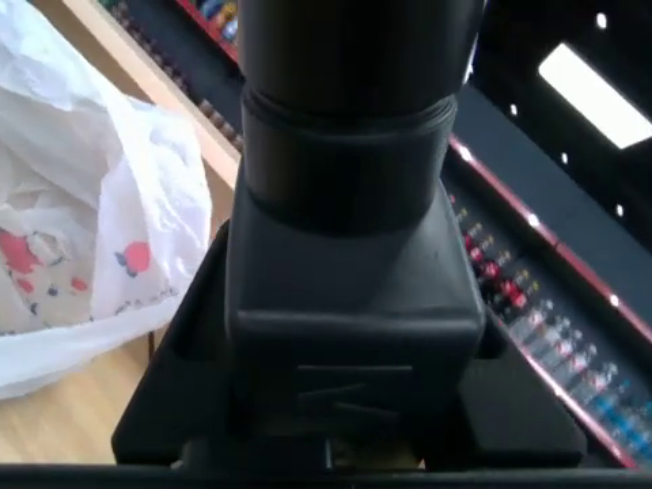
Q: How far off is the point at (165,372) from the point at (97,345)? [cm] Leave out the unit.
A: 18.8
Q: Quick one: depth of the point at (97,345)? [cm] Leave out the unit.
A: 23.2
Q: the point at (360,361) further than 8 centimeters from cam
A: No
